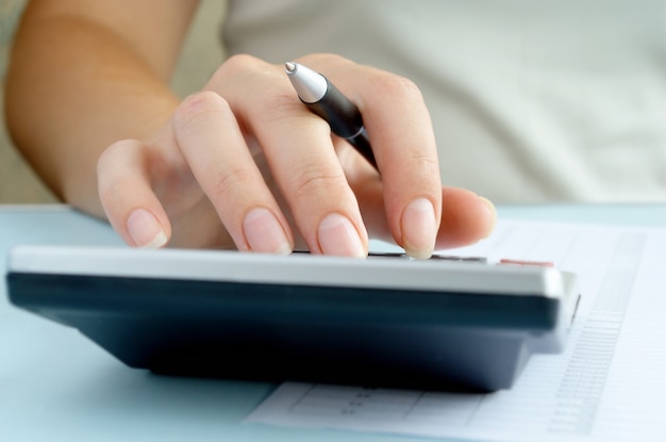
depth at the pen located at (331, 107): 14.9 inches
